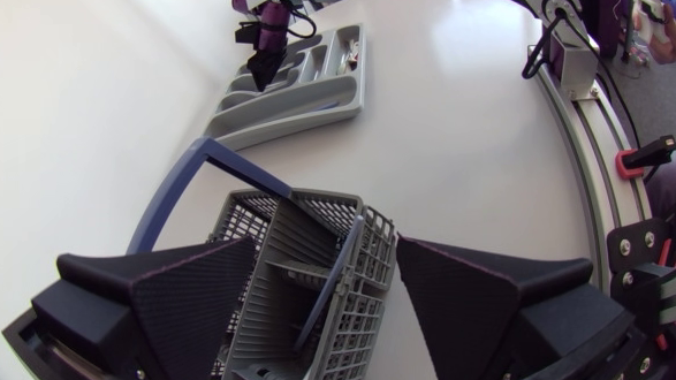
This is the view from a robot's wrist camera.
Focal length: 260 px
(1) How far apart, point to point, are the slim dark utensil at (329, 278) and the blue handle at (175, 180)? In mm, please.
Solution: Approximately 111 millimetres
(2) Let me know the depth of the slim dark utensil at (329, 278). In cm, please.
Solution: Approximately 16.2 centimetres
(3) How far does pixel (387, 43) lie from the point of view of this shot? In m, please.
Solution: Approximately 0.458 metres
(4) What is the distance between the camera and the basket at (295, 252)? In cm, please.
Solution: Approximately 22.9 centimetres
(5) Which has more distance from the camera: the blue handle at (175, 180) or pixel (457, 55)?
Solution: Pixel (457, 55)
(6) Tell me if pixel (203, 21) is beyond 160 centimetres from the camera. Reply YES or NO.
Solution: NO
